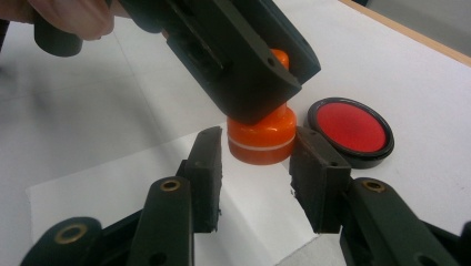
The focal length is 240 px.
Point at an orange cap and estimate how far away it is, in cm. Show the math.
Position in the image: (260, 141)
Endpoints: (229, 146), (294, 129)
Size in pixels = √((294 - 229)² + (146 - 129)²) = 67 px
Real size ≈ 2.5 cm
Distance = focal length · real size / size in pixels = 240 · 2.5 / 67 = 9.0 cm
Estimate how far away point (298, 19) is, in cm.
35.6
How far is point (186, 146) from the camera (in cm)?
17.7
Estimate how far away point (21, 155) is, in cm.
15.8
